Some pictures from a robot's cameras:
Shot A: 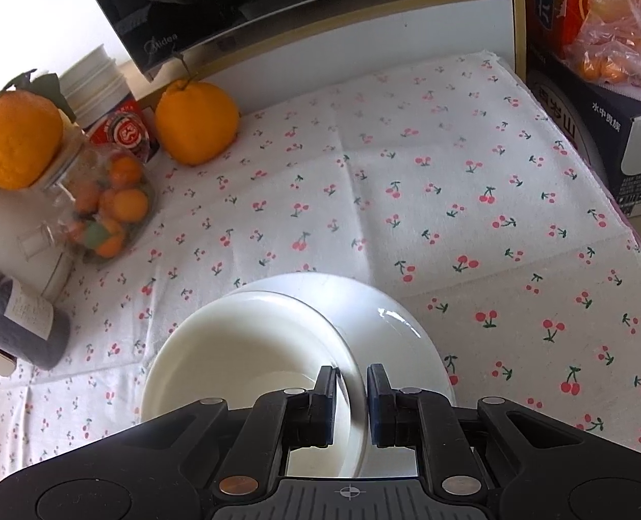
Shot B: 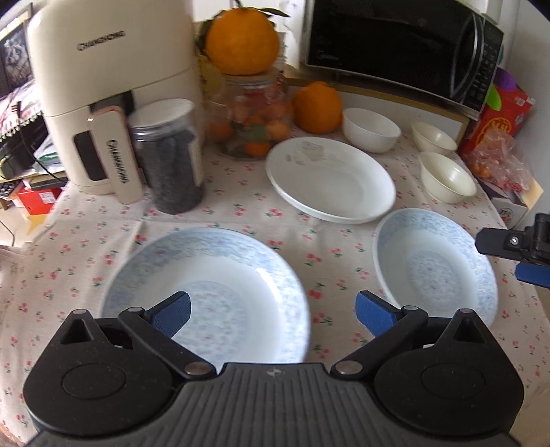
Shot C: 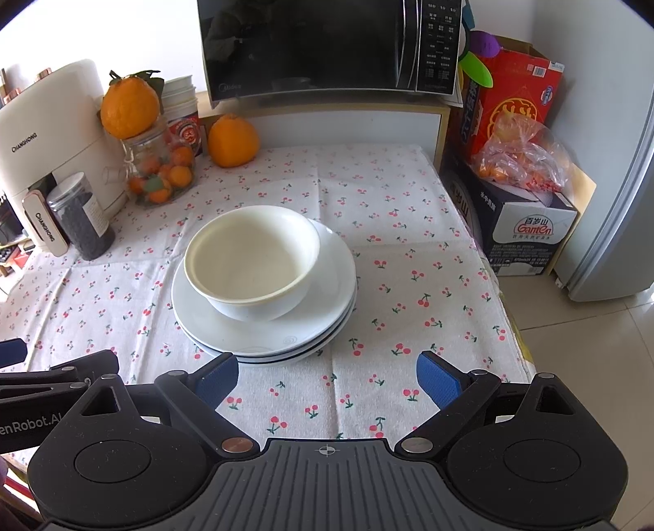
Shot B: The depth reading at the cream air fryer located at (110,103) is 202 mm.
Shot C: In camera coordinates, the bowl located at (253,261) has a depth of 293 mm.
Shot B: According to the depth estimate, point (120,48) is 179 mm from the camera.
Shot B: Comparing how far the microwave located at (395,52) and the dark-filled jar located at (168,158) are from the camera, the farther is the microwave.
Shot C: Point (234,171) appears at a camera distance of 517 mm.
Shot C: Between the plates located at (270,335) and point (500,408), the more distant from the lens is the plates located at (270,335).
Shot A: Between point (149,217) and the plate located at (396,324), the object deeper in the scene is point (149,217).
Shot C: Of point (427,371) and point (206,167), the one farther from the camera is point (206,167).
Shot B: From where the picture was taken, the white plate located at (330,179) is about 354 mm away.
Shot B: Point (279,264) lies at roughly 225 mm from the camera.
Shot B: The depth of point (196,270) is 239 mm.
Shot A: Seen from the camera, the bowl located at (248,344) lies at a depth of 169 mm.
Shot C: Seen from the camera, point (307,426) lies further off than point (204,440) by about 169 mm.
